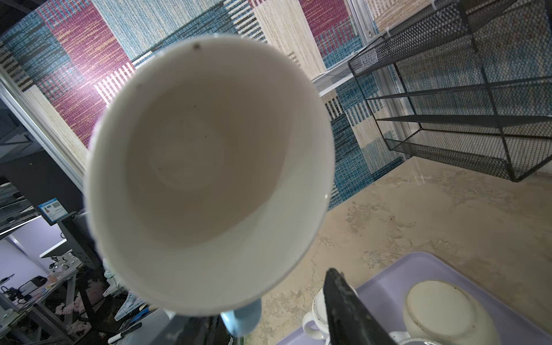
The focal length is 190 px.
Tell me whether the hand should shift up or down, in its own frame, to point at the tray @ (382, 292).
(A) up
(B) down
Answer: (B)
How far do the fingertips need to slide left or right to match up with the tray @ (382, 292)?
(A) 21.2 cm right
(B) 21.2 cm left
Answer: (A)
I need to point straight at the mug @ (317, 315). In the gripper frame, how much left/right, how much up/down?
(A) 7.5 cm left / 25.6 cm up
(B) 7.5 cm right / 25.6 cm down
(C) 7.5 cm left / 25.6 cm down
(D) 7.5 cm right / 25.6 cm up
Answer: (B)
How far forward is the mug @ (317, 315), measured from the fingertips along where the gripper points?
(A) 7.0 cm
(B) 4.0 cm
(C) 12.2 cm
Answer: (C)
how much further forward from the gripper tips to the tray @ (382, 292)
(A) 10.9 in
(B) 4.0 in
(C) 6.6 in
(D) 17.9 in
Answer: (C)
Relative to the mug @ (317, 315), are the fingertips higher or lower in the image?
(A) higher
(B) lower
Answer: (A)
